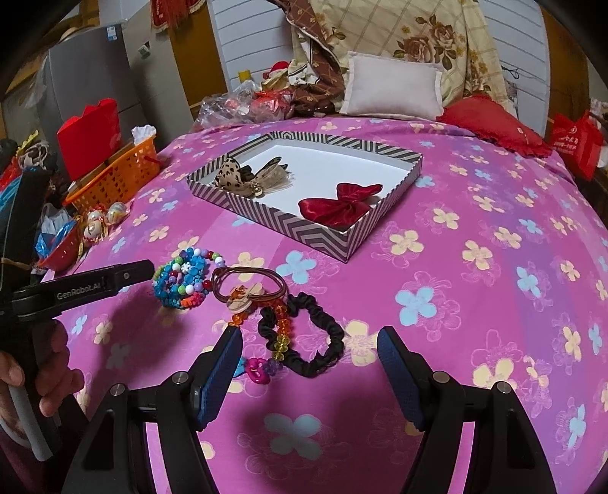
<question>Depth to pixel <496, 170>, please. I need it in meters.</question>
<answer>0.322 m.</answer>
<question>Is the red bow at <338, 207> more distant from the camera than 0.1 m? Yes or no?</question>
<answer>yes</answer>
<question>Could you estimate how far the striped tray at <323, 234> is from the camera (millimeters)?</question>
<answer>The camera is 206 mm from the striped tray at <323, 234>.</answer>
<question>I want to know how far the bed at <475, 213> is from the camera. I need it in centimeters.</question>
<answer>Looks like 24.3 cm.</answer>
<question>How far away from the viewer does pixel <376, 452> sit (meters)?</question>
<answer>Around 0.110 m.</answer>
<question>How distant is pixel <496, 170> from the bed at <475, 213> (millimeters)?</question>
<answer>Best guess: 217 mm.</answer>
